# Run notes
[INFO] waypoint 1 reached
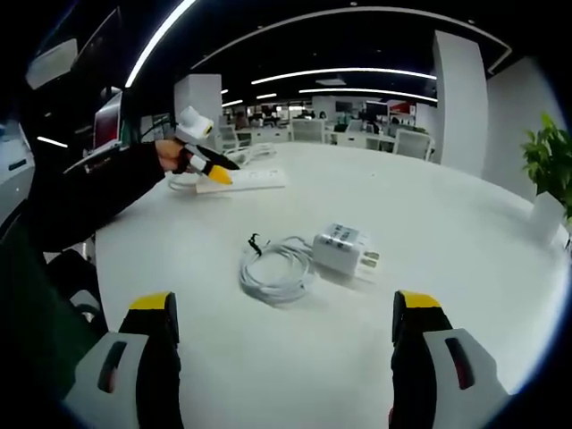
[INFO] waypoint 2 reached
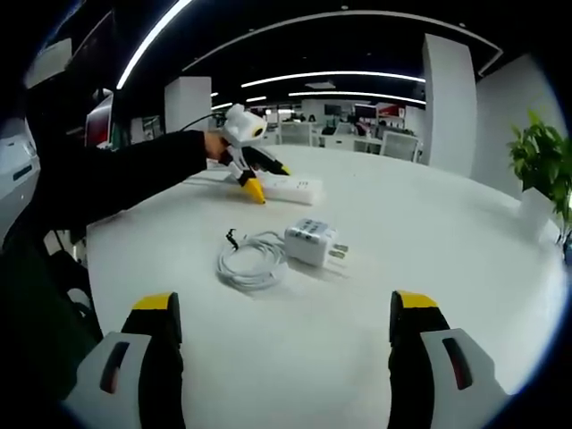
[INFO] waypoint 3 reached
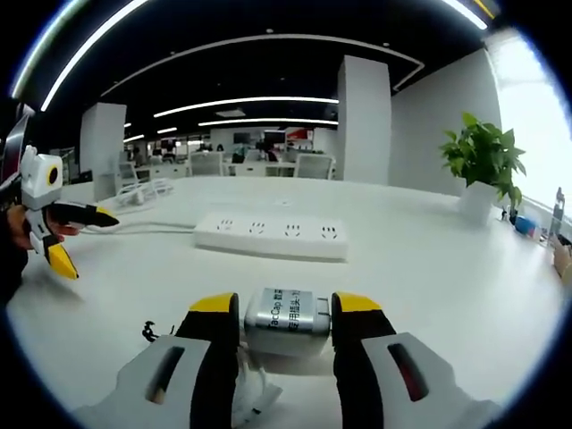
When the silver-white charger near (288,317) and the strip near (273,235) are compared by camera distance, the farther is the strip.
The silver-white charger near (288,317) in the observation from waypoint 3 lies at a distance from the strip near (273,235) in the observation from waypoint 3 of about 14.3 cm.
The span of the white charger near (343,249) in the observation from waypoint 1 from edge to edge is 4.7 cm.
